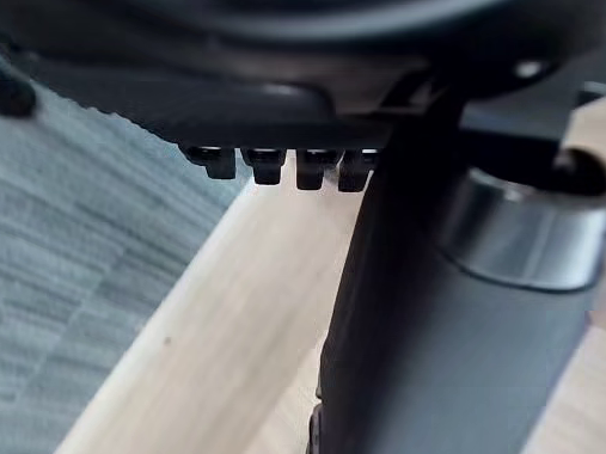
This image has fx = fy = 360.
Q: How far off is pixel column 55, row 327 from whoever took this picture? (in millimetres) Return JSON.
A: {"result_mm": 579}
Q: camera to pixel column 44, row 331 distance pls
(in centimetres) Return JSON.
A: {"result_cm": 57.2}
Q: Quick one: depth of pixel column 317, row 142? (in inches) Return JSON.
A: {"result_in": 2.6}
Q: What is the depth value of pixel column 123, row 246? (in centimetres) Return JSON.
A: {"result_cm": 60.5}
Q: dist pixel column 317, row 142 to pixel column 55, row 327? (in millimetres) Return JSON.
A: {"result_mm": 686}
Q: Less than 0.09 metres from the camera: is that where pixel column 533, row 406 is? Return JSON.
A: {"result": true}
